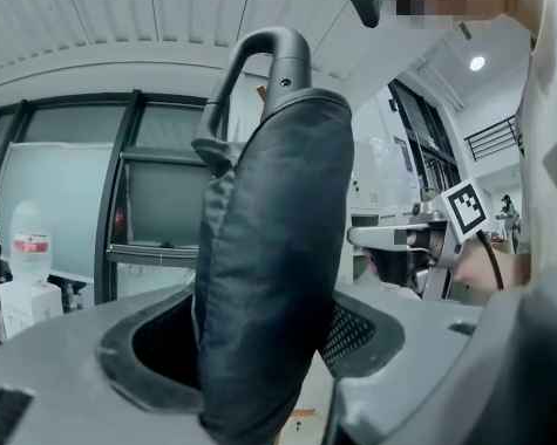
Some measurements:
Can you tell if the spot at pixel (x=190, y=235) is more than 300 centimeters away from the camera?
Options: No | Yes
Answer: No
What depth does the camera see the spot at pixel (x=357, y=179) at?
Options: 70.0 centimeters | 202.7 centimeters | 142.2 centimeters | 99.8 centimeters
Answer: 99.8 centimeters
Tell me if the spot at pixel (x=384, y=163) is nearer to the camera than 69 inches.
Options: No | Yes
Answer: Yes
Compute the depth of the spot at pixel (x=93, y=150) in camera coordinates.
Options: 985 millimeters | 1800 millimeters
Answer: 985 millimeters
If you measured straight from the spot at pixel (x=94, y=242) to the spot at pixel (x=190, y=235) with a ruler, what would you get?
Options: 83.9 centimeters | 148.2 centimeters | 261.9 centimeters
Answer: 83.9 centimeters
